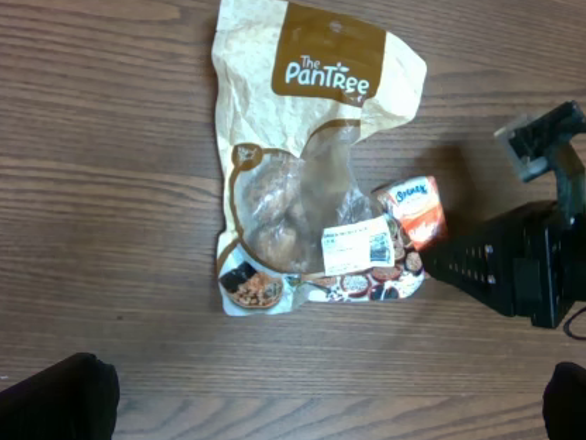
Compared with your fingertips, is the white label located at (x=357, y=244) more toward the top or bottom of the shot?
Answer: Top
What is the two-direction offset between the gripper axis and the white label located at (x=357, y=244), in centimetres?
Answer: Right: 2.1 cm; down: 7.8 cm
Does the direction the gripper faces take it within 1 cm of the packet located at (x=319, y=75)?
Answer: No
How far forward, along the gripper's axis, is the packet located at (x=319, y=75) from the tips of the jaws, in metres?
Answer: 0.229 m
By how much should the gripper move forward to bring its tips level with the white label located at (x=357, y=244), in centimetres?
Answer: 19.7 cm
